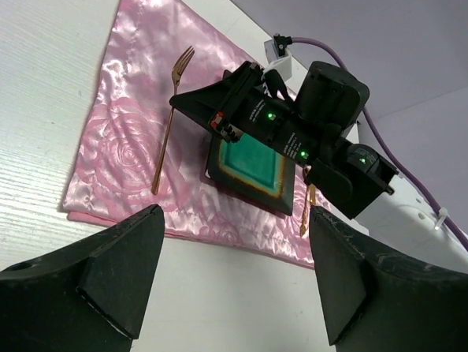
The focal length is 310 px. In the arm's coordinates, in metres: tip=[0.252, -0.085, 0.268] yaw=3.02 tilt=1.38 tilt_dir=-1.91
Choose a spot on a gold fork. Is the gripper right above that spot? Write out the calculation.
Gold fork: at (179, 67)
Where the gripper would land: (56, 260)
Error right in the image ≈ 0.090 m
Error up in the image ≈ 0.284 m
Image right, in the arm's axes = (cos(yaw), sin(yaw)) = (cos(3.02), sin(3.02)) = (-0.993, 0.121)
Image up, in the arm's axes = (-sin(yaw), cos(yaw)) = (-0.121, -0.993)
Move = error right * image right + error up * image up = 0.090 * (-0.993, 0.121) + 0.284 * (-0.121, -0.993) = (-0.124, -0.271) m
New position = tip + move = (0.252, -0.085) + (-0.124, -0.271) = (0.128, -0.356) m
Distance to move = sqrt((-0.124)^2 + (-0.271)^2) = 0.298 m
Lined up (within 0.02 m)? 0.298 >= 0.02, so no
